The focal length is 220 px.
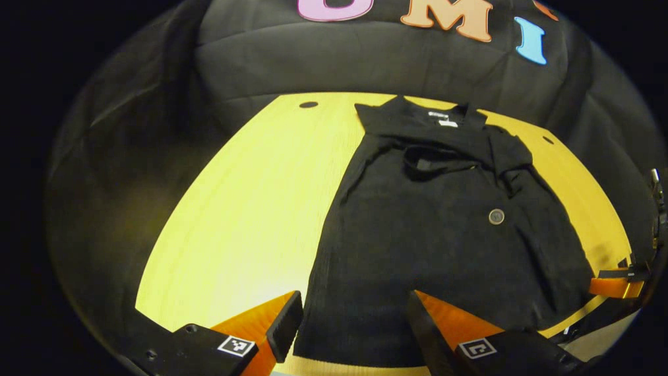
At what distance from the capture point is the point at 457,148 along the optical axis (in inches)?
10.26

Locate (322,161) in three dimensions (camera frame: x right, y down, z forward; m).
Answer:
(-0.018, -0.044, 0.302)

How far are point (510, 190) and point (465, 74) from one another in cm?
66.0

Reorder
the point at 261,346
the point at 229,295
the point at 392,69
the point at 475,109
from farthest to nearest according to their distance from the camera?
1. the point at 392,69
2. the point at 475,109
3. the point at 229,295
4. the point at 261,346

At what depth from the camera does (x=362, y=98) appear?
0.569m

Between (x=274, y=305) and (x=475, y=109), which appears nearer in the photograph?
(x=274, y=305)

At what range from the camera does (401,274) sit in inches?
6.02

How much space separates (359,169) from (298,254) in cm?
13.8

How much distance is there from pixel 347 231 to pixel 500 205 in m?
0.187

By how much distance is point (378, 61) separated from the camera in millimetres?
594

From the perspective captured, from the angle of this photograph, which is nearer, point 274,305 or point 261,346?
point 261,346

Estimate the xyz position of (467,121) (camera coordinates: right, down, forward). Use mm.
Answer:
(315, -193, 409)

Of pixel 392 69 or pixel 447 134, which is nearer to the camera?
pixel 447 134

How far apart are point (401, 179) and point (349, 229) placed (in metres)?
0.104

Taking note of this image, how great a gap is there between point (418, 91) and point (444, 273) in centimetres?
73.8

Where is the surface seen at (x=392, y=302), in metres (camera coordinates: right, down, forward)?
(0.043, 0.100, 0.134)

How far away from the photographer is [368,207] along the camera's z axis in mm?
216

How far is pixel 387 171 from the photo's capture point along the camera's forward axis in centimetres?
26.1

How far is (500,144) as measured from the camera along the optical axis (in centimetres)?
26.7

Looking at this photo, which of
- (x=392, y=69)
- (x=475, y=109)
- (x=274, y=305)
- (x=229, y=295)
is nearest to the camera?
(x=274, y=305)

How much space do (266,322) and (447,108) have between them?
69.9cm

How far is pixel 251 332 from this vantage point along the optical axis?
7.3 centimetres

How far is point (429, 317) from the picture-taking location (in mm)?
84
